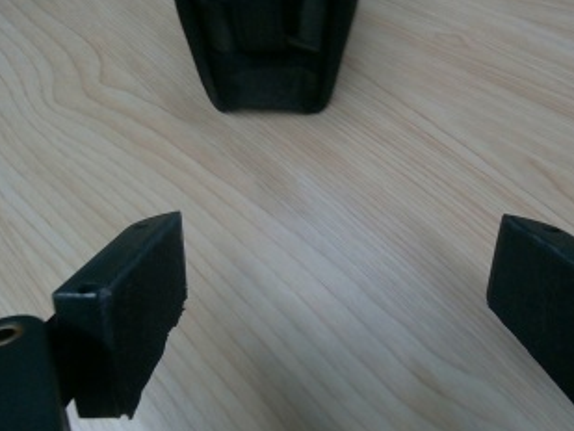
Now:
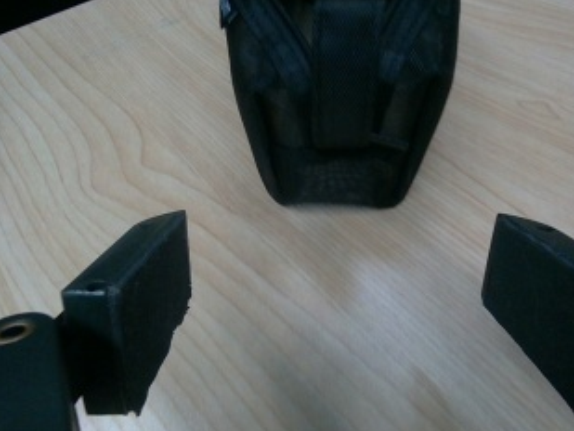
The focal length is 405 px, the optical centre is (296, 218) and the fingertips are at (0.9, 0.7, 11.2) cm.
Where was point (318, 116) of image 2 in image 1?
[241, 17]
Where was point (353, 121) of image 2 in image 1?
[272, 22]
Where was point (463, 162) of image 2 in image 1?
[381, 80]
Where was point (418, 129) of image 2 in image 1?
[330, 33]
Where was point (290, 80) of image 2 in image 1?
out of view
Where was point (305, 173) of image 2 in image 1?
[239, 81]
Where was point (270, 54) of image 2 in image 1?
out of view
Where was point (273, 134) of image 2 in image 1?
[208, 39]
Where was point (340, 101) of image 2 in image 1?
[257, 0]
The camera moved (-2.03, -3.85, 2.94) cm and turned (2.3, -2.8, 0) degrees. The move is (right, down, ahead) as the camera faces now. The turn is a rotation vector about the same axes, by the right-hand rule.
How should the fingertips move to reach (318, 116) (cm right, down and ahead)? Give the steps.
Match in image 1: (241, 17)
Lens distortion: small
Corrected for the turn = (241, 17) rotated by (-2.3, 2.8, 0) degrees = (262, 38)
Shift in y = 38 - 116 = -78 px
Pixels from centre = 38 - 218 = -180 px
Depth = (focal length * move down - pixels from centre * move ahead) / shift = (405 * (-3.85) - (-180) * 2.94) / (-78) = (-1559.25 - (-529.2)) / (-78) = -1030.05 / (-78) = 13.2 cm
Right of the camera = (x - centre x) * depth / focal length = (318 - 296) * 13.2 / 405 = 0.7 cm
Down from the camera = (y - centre y) * depth / focal length = (116 - 218) * 13.2 / 405 = -3.3 cm
Offset = (right, down, depth) - fingertips = (0.7, -3.3, 13.2) - (0.9, 0.7, 11.2) = (-0.2, -4.0, 2.0) cm
Between the fingers? no
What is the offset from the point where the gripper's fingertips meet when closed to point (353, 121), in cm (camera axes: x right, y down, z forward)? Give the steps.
Match in image 1: (272, 22)
Lens distortion: small
Corrected for the turn = (272, 22) rotated by (-2.3, 2.8, 0) degrees = (292, 42)
Shift in y = 42 - 121 = -79 px
Pixels from centre = 42 - 218 = -176 px
Depth = (focal length * move down - pixels from centre * move ahead) / shift = (405 * (-3.85) - (-176) * 2.94) / (-79) = (-1559.25 - (-517.44)) / (-79) = -1041.81 / (-79) = 13.2 cm
Right of the camera = (x - centre x) * depth / focal length = (353 - 296) * 13.2 / 405 = 1.9 cm
Down from the camera = (y - centre y) * depth / focal length = (121 - 218) * 13.2 / 405 = -3.2 cm
Offset = (right, down, depth) - fingertips = (1.9, -3.2, 13.2) - (0.9, 0.7, 11.2) = (1.0, -3.9, 2.0) cm
Between the fingers? no
